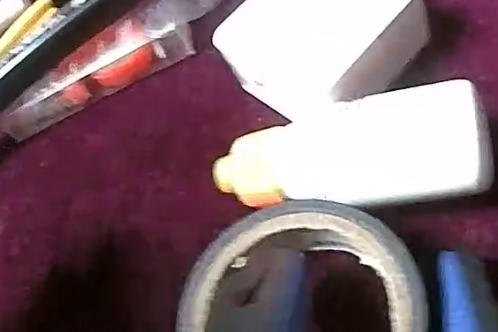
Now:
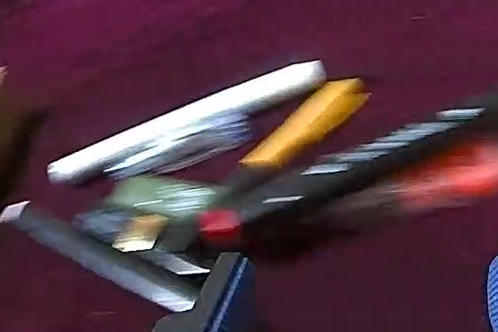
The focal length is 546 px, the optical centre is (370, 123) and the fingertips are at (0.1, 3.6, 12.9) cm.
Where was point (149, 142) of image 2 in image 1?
out of view
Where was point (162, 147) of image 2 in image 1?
out of view
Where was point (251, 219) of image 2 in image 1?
out of view
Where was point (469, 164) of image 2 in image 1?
[106, 48]
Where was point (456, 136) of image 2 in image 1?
[83, 23]
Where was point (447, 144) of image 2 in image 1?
[77, 33]
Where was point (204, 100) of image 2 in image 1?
out of view
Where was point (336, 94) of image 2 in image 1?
[31, 13]
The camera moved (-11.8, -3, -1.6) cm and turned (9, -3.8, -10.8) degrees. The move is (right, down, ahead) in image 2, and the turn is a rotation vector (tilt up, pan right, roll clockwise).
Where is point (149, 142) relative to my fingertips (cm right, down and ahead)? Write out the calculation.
Same point in image 1: out of view, so can't triangulate
Estimated depth ≈ 24.5 cm
Right of the camera ≈ -10.5 cm
Down from the camera ≈ 0.9 cm
From the fingertips = (right, down, depth) − fingertips = (-10.5, 0.9, 24.5) − (0.1, 3.6, 12.9) = (-10.6, -2.7, 11.6) cm
Would closing now pinch that exact spot? no
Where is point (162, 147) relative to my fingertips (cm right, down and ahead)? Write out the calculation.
Same point in image 1: out of view, so can't triangulate
Estimated depth ≈ 24.4 cm
Right of the camera ≈ -9.8 cm
Down from the camera ≈ 1.1 cm
From the fingertips = (right, down, depth) − fingertips = (-9.8, 1.1, 24.4) − (0.1, 3.6, 12.9) = (-9.9, -2.5, 11.5) cm
Would closing now pinch that exact spot? no
